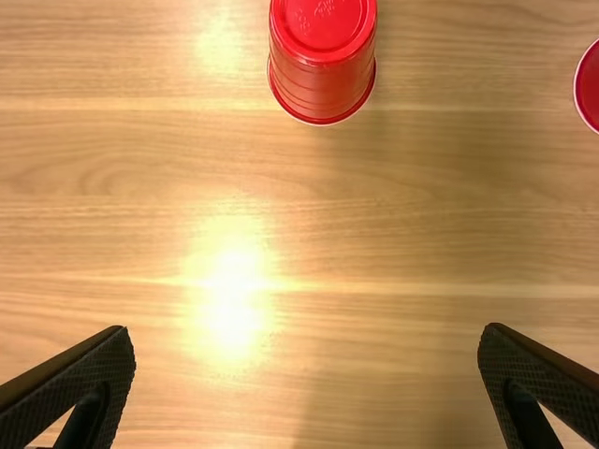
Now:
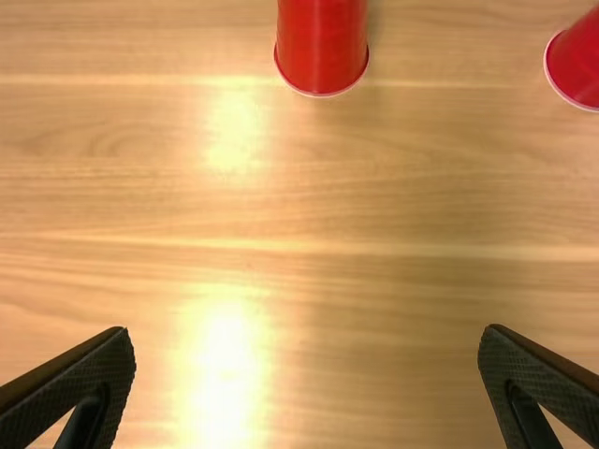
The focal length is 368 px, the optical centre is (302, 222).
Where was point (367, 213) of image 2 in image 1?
[366, 254]
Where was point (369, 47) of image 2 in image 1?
[376, 61]
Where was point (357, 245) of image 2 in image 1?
[355, 285]
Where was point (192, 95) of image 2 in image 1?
[180, 124]
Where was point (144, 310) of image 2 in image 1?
[159, 343]
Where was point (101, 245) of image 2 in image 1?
[110, 285]
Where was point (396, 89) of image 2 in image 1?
[403, 114]
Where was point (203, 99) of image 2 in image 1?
[193, 128]
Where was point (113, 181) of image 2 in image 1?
[111, 220]
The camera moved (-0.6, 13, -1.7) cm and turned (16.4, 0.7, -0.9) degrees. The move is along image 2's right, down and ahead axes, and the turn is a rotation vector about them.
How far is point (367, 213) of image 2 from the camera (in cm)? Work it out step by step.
In image 1: (366, 254)
Lens distortion: small
With the camera's turn undone = (366, 254) rotated by (-16.4, -0.7, 0.9) degrees = (364, 367)
Disparity in y = 367 − 213 = 154 px
Pixels from centre = 367 − 222 = 145 px
Depth = (focal length × move down − pixels from centre × move ahead) / disparity = (368 × 13 − 145 × (-1.7)) / 154 = (4784 − (-246.5)) / 154 = 5030.5 / 154 = 32.7 cm
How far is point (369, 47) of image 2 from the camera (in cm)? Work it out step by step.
In image 1: (376, 61)
Lens distortion: small
With the camera's turn undone = (376, 61) rotated by (-16.4, -0.7, 0.9) degrees = (367, 177)
Disparity in y = 177 − 47 = 130 px
Pixels from centre = 177 − 222 = -45 px
Depth = (focal length × move down − pixels from centre × move ahead) / disparity = (368 × 13 − (-45) × (-1.7)) / 130 = (4784 − 76.5) / 130 = 4707.5 / 130 = 36.2 cm
